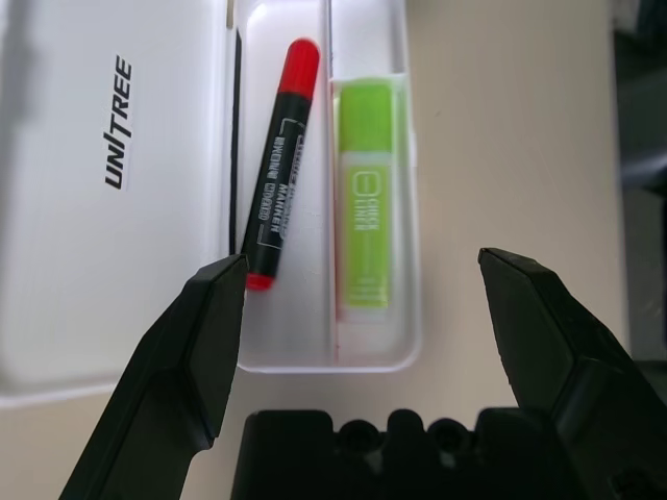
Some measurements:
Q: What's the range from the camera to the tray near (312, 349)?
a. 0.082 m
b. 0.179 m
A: b
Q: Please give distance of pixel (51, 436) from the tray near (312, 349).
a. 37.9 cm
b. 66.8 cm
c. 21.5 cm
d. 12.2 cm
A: d
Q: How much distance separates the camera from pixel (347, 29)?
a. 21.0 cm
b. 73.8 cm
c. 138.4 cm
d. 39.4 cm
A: a
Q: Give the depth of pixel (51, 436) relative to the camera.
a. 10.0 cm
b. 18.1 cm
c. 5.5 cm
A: b
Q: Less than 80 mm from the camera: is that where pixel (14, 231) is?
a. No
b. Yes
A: a
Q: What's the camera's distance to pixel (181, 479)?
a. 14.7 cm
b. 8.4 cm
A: b
